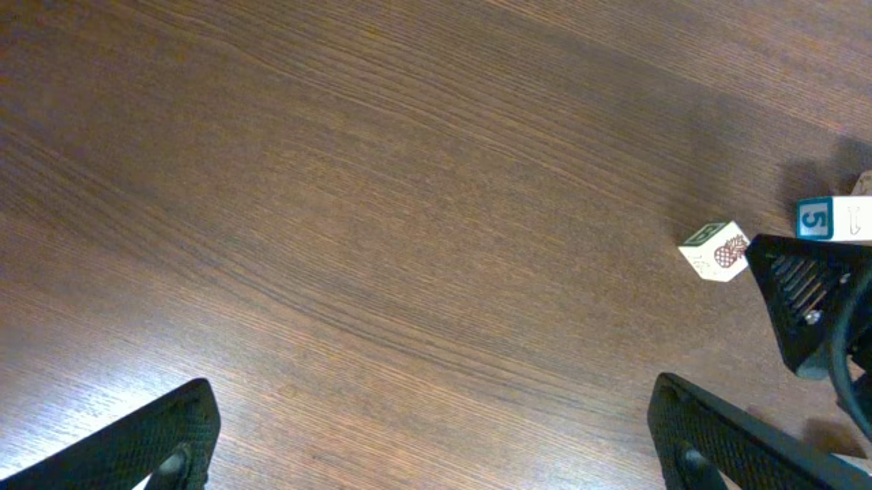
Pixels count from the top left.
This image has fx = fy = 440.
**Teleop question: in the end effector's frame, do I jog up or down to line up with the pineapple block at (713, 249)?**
Down.

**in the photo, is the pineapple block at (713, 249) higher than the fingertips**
Yes.

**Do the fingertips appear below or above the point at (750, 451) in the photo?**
Above.

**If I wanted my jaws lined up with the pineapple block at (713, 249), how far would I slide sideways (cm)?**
18.7 cm right.

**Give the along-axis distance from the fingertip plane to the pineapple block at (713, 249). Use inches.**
Approximately 7.7 in.

